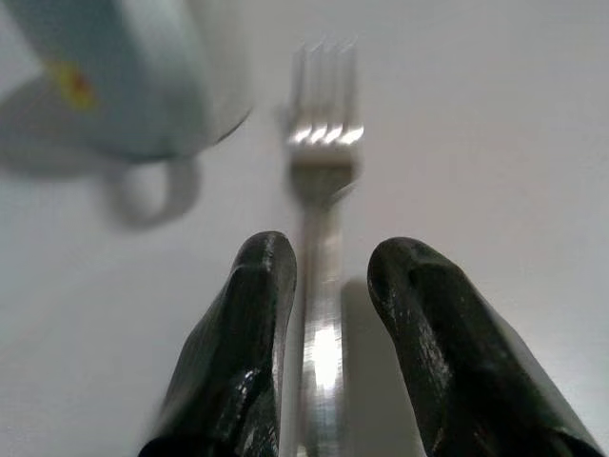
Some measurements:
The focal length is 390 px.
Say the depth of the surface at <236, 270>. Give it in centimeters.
Roughly 8 cm from the viewpoint.
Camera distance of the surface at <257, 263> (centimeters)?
About 8 cm from the camera.
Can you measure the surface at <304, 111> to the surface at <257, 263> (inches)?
About 4 in, straight-line.
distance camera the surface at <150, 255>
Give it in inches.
Close to 5 in.
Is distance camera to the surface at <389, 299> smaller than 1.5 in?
no
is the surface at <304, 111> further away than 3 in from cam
yes
